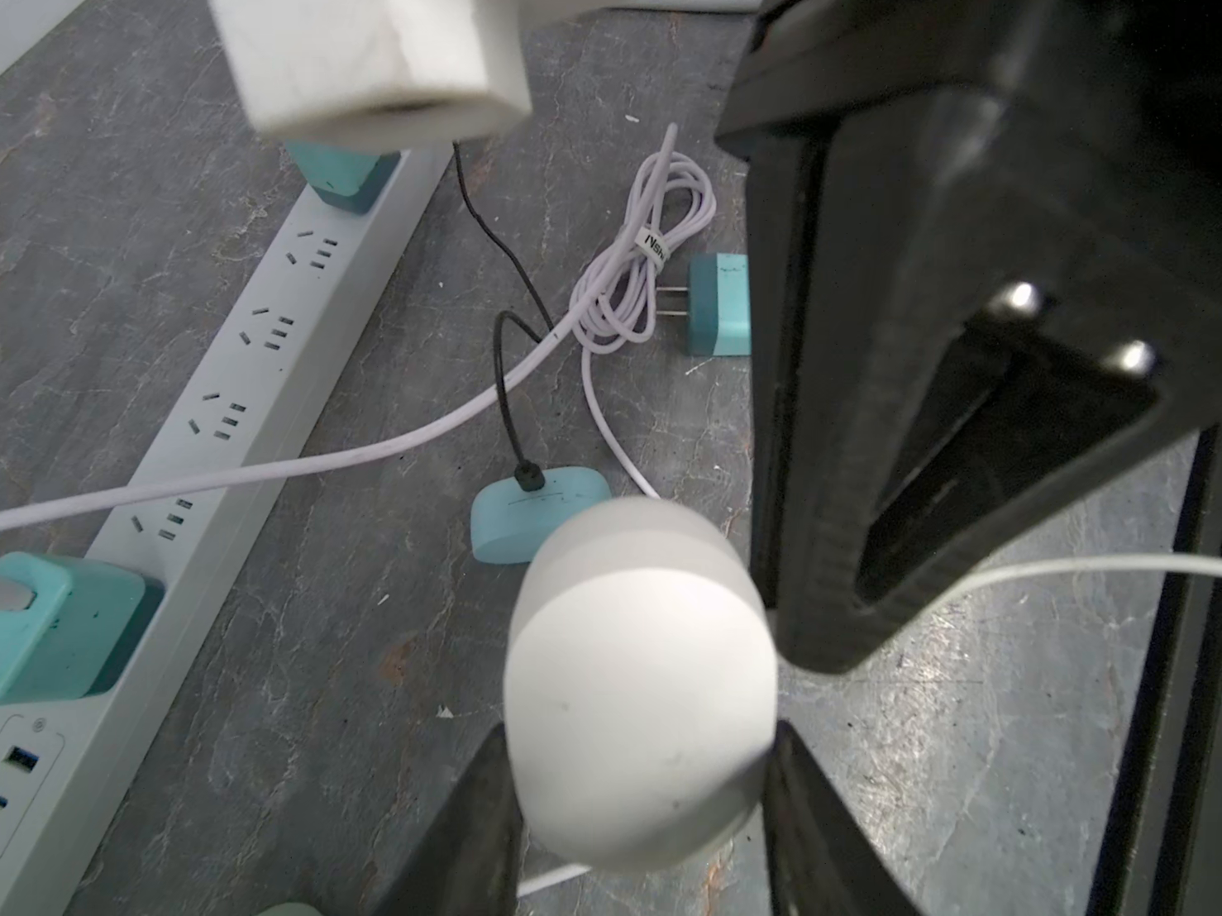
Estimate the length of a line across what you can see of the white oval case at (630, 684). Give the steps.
Physical span ~ 3.9 cm
Edges: (503, 684), (777, 684)
Span in pixels = 777 - 503 = 274 px
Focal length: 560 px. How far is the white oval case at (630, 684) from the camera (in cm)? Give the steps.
Distance from the camera = focal length * physical span / span in pixels = 560 * 3.9 / 274 = 8.0 cm
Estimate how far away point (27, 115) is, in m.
0.341
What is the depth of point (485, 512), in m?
0.217
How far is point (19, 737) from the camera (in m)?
0.202
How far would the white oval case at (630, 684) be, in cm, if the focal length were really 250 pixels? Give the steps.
Distance from the camera = focal length * physical span / span in pixels = 250 * 3.9 / 274 = 3.6 cm
